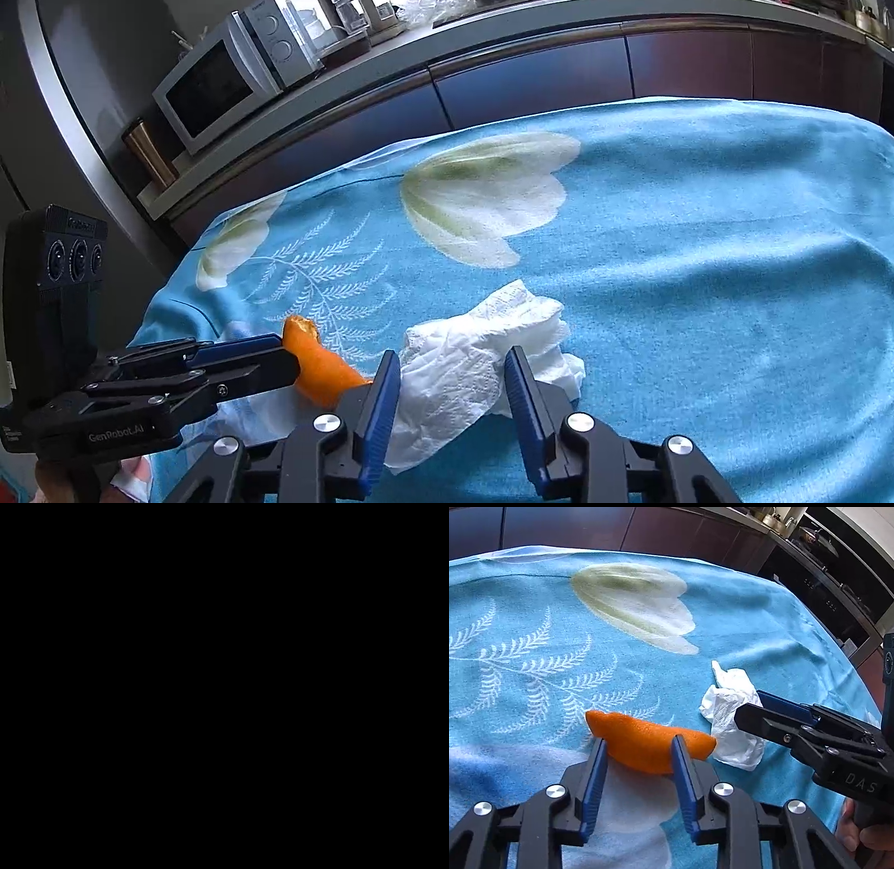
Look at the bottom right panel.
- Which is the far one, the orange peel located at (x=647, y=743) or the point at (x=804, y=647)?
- The point at (x=804, y=647).
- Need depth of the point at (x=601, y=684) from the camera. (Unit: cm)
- About 16.1 cm.
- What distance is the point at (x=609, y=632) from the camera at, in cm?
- About 19.2 cm.
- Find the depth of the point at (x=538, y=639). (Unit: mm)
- About 157 mm.
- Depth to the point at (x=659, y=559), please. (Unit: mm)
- About 280 mm.
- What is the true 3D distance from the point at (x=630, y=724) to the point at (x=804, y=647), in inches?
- About 13.1 in.
